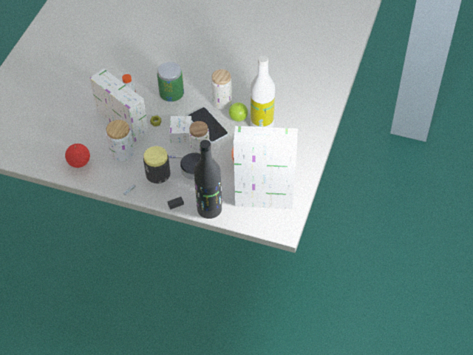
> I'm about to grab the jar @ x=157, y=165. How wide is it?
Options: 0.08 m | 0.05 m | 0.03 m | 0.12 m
0.08 m
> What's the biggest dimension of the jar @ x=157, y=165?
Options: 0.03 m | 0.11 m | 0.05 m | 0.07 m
0.11 m
